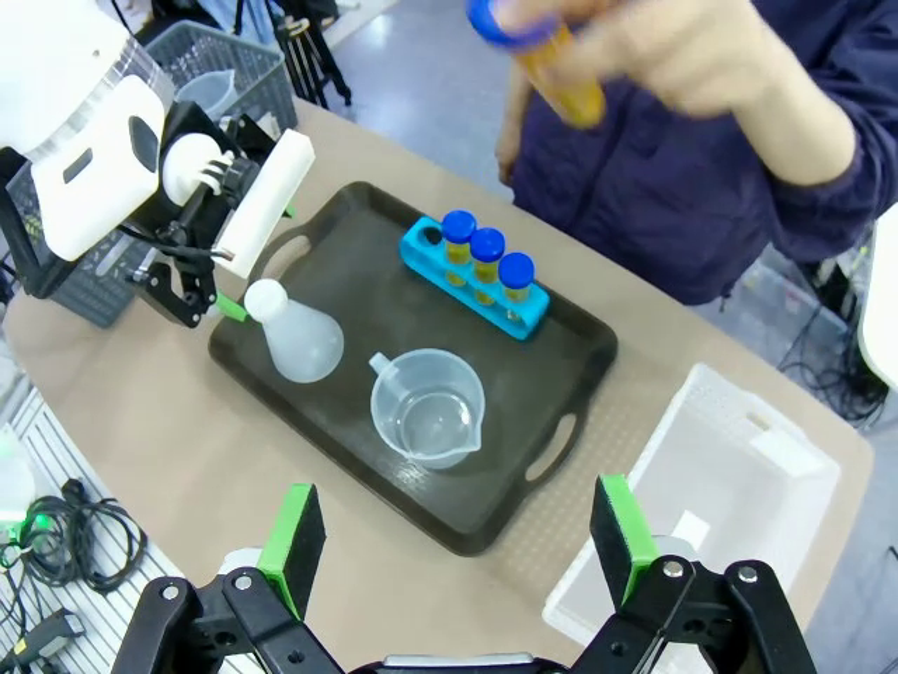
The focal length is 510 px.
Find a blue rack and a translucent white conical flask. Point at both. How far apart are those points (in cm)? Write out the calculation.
Blue rack: at (423, 253), depth ≈ 53.7 cm
Translucent white conical flask: at (303, 337), depth ≈ 48.2 cm
Gap in the image plane ≈ 14.5 cm
Depth gap = 53.7 - 48.2 = 5.5 cm
Distance = √(gap in the image plane² + depth gap²) = √(14.5² + 5.5²) = 15.5 cm
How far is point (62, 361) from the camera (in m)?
0.584
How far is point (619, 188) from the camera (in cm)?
55.8
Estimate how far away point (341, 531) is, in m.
0.499
